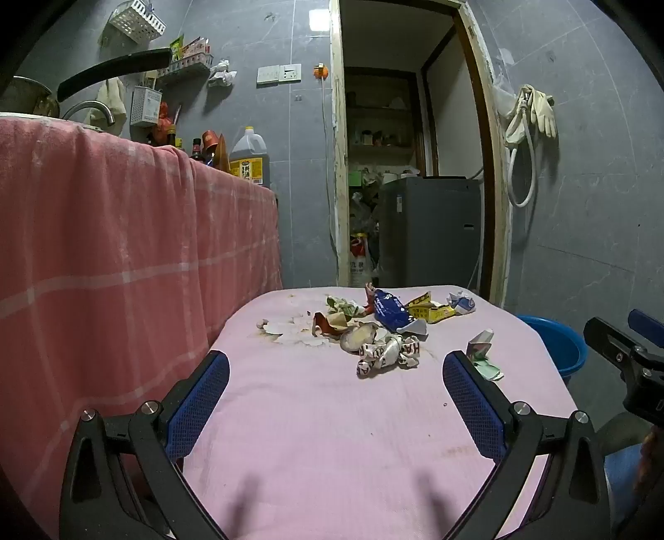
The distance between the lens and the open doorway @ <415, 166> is 200.9 cm.
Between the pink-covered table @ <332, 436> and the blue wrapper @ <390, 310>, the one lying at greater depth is the blue wrapper.
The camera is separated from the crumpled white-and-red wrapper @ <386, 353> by 23.2 cm.
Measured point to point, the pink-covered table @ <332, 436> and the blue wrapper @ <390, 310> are 22.9 cm apart.
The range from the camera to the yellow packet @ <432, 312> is 33.4 cm.
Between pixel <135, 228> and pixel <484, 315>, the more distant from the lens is pixel <484, 315>.
